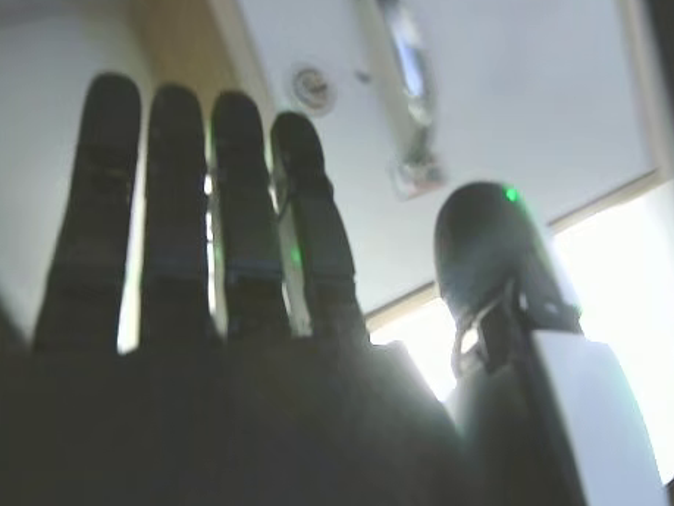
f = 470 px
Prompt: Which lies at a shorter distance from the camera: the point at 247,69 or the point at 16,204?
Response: The point at 247,69

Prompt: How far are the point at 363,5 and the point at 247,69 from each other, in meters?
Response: 0.071 meters

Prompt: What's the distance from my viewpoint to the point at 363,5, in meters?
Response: 0.246 meters

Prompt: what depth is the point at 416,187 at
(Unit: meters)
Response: 0.267 meters

